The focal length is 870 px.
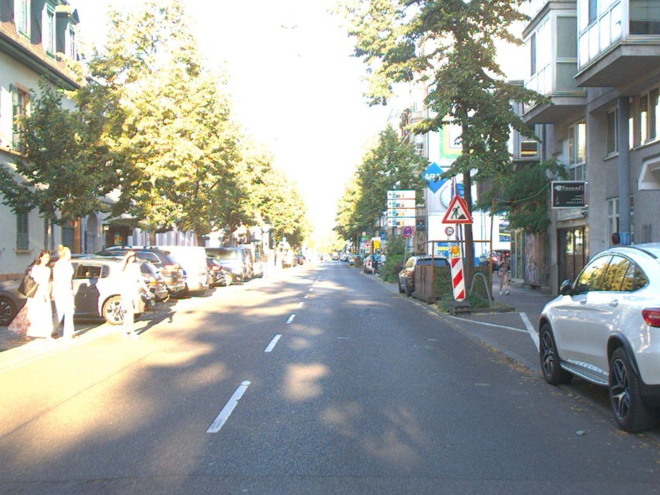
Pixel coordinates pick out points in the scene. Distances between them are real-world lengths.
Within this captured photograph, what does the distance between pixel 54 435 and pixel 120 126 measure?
27446mm

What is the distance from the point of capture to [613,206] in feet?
82.8

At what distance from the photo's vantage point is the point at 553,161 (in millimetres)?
30015

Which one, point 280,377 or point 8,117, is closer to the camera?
point 280,377

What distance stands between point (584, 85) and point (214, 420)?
17.7 meters

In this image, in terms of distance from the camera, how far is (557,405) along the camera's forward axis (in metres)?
9.06

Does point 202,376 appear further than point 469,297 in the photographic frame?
No

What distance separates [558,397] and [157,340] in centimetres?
890

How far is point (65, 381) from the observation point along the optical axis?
1113 cm

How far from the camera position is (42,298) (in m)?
16.1

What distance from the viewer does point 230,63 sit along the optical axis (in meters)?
36.2

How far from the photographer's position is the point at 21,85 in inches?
1341

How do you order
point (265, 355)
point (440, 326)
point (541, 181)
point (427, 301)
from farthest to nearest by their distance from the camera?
point (541, 181) > point (427, 301) > point (440, 326) > point (265, 355)

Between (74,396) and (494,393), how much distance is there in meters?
4.74

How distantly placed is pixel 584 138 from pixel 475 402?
1943cm

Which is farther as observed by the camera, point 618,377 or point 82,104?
point 82,104

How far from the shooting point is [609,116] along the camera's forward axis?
2576 cm

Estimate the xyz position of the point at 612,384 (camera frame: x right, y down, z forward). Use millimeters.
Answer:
(2757, 1275, 8368)

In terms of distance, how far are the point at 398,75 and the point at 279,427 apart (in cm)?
1894

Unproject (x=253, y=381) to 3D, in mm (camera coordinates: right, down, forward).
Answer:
(-907, 1522, 10381)

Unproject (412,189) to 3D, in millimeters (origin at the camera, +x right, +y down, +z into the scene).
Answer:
(5726, -3828, 60076)

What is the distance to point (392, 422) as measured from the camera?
790cm

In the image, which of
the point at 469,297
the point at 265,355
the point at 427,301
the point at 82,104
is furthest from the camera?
the point at 82,104
